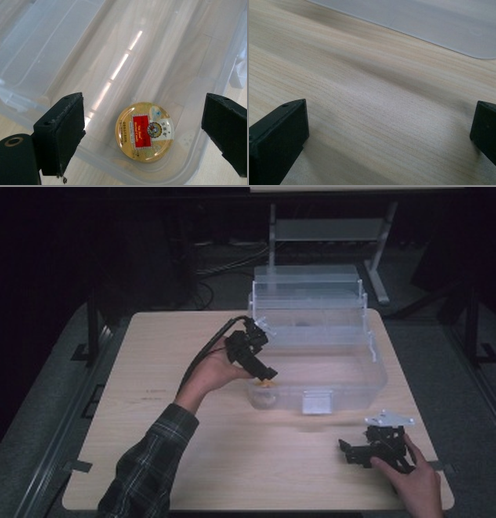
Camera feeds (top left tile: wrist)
[INFO] estimated width of the round gold tin at (144, 131): 6.9 cm
[INFO] the round gold tin at (144, 131) z distance from camera: 19.9 cm
